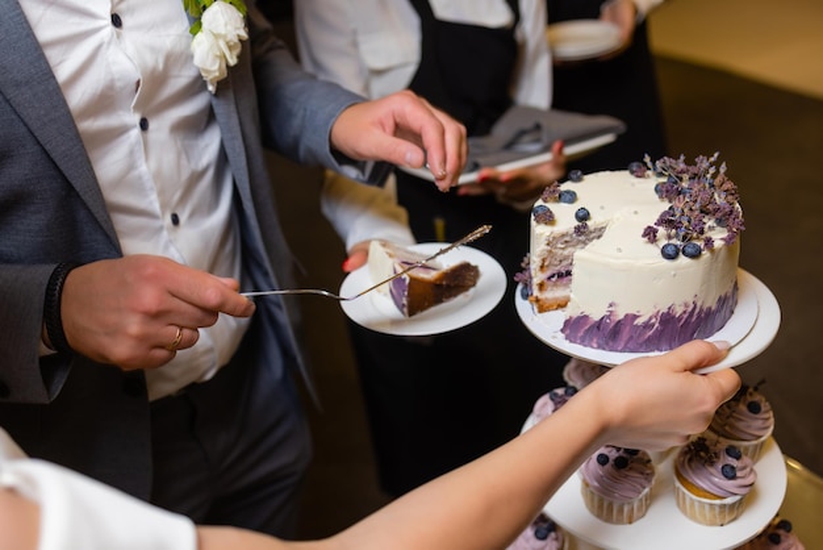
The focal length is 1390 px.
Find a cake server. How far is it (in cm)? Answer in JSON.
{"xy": [375, 286], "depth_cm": 125.9}
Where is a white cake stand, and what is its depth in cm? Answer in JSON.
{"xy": [735, 330], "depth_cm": 119.7}
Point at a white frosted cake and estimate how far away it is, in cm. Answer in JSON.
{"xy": [639, 254], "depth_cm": 117.2}
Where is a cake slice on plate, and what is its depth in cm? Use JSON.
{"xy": [417, 279], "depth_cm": 134.5}
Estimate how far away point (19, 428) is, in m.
1.27
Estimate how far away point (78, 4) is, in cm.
120.7
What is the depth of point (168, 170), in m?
1.30
